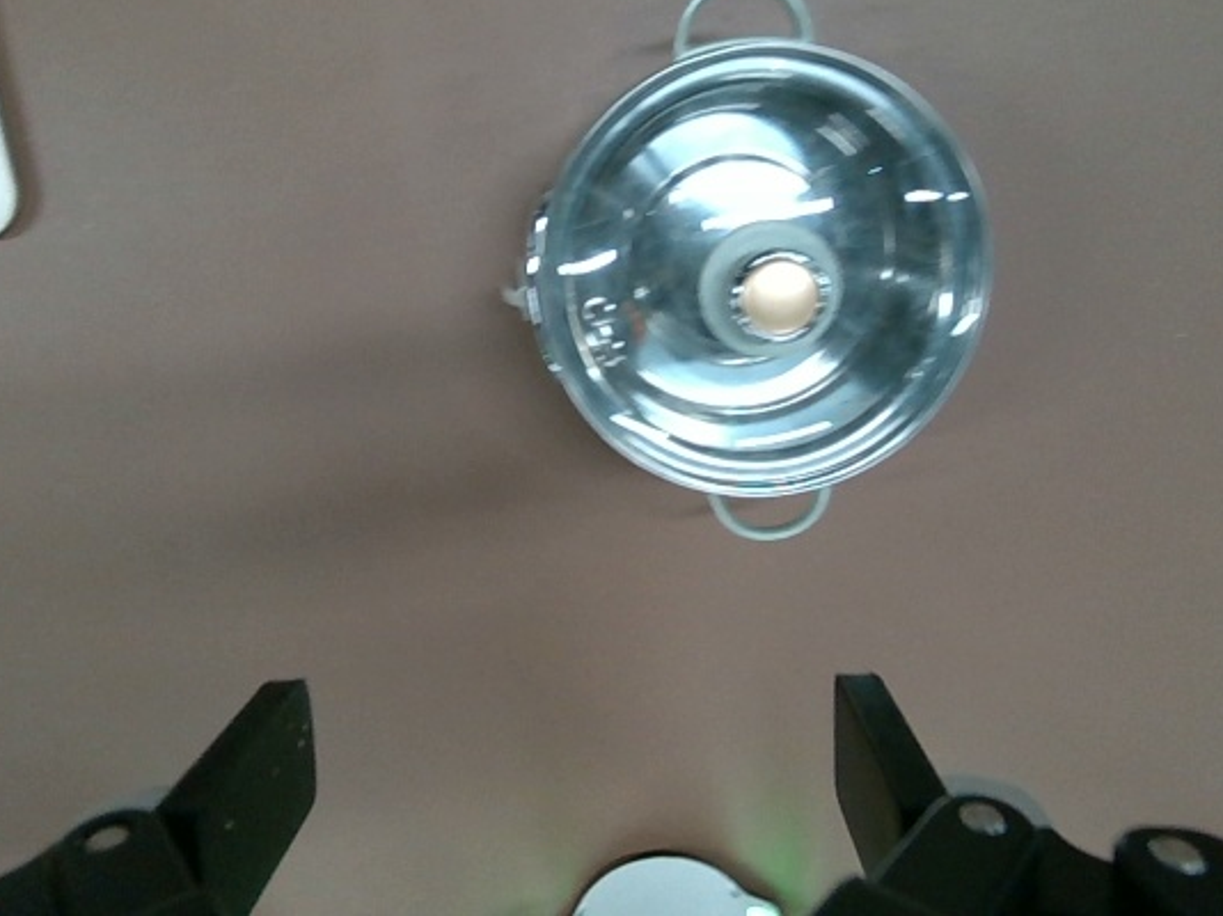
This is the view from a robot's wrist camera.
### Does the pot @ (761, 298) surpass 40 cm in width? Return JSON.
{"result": false}

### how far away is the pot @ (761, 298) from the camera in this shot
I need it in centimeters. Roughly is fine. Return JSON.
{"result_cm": 42}

